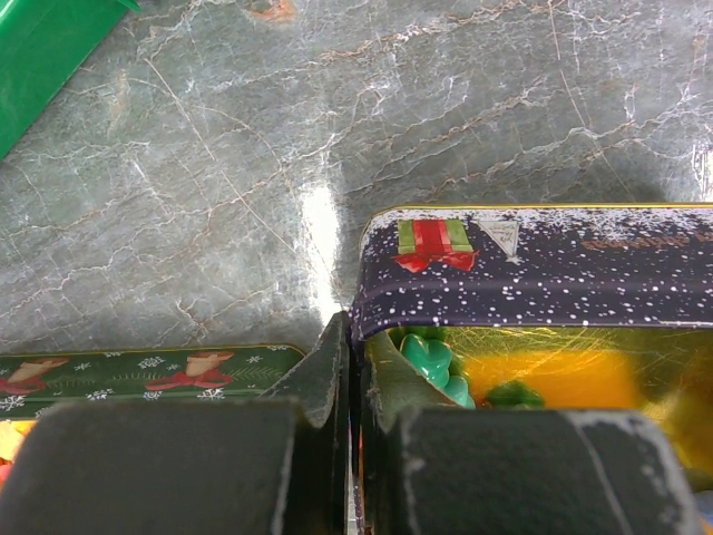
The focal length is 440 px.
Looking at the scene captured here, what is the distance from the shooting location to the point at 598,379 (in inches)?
7.50

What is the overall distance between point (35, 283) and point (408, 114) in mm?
191

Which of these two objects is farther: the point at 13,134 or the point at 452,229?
the point at 13,134

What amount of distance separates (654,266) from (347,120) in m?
0.125

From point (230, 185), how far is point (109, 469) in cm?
17.3

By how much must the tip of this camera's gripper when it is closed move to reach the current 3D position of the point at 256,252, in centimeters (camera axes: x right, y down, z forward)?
(-4.6, -2.6, 4.8)

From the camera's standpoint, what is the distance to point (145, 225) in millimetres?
197

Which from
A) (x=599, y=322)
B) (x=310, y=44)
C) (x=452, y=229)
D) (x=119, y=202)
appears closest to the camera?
(x=599, y=322)

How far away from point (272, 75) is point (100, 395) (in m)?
0.147

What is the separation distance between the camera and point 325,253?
196 mm

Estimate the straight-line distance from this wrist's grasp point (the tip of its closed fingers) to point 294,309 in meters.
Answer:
0.062

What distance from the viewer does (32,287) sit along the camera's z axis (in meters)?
0.207

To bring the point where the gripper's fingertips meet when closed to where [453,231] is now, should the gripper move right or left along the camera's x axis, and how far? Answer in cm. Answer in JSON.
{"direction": "right", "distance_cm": 2.9}

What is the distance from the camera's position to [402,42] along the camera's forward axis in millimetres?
173

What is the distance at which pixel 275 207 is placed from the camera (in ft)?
0.630

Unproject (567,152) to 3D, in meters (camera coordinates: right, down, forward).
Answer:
(0.085, -0.049, 0.180)

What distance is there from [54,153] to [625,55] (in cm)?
24.3

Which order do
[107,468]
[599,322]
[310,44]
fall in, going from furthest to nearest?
[310,44] → [599,322] → [107,468]

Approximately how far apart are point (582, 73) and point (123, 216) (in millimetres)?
205

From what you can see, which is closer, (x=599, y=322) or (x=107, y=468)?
(x=107, y=468)

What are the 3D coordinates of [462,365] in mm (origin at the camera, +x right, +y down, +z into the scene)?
(43, 41, 188)

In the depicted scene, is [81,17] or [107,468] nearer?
[107,468]

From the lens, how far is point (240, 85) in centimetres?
18.0

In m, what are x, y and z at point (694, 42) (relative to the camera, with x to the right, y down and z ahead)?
(0.129, -0.088, 0.168)

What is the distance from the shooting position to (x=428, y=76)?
17.5 centimetres

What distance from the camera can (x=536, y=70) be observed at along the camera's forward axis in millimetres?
173

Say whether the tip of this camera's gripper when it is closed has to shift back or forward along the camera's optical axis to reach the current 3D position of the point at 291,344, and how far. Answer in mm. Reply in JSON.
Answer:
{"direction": "forward", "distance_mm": 59}
